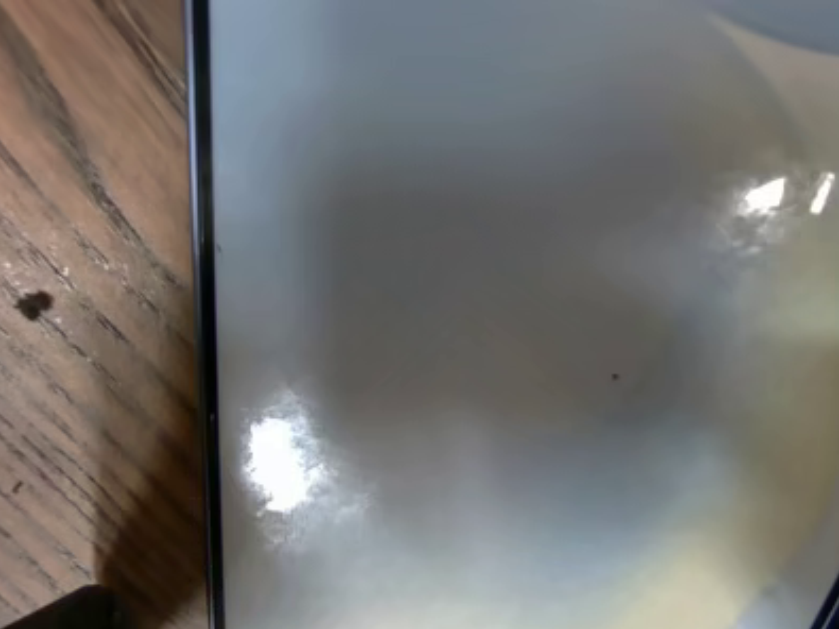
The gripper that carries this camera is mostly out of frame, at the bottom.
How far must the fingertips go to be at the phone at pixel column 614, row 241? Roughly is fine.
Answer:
roughly 6 centimetres
